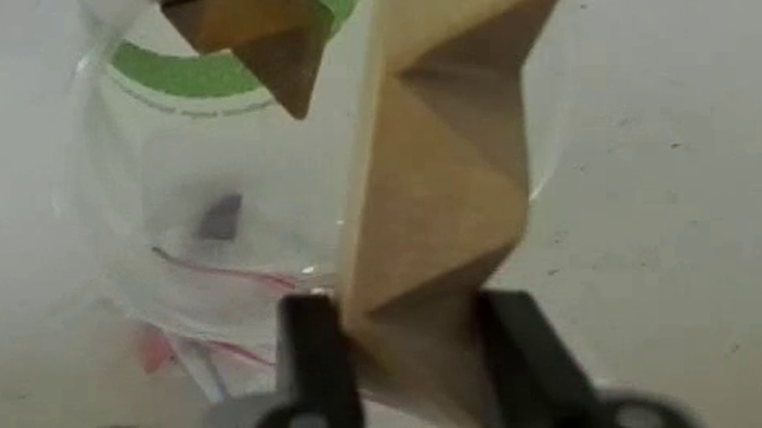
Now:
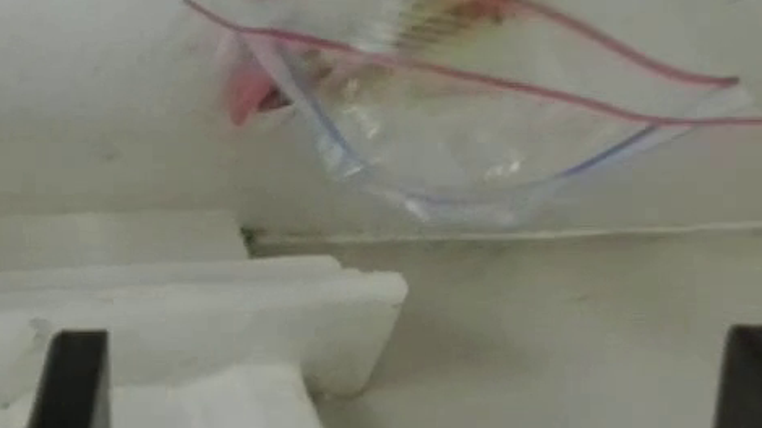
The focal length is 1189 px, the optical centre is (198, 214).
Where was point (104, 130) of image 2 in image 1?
[16, 374]
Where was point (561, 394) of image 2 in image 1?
out of view
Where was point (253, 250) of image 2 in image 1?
out of view
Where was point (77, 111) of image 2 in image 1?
out of view
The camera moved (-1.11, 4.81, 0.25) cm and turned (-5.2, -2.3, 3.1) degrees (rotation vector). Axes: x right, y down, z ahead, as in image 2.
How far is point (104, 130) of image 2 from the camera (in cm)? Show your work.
Match in image 1: (16, 374)
Lens distortion: small
Without the rotation = (16, 374) rotated by (5.2, 2.3, -3.1) degrees = (72, 273)
Shift in y = 273 - 130 = 143 px
Pixels from centre = 273 - 214 = 59 px
Depth = (focal length * move down - pixels from centre * move ahead) / shift = (1189 * 4.81 - 59 * 0.25) / 143 = (5719.09 - 14.75) / 143 = 5704.34 / 143 = 39.9 cm
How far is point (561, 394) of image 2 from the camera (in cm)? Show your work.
Match in image 1: out of view, so can't triangulate
Depth by eye ~ 44.7 cm
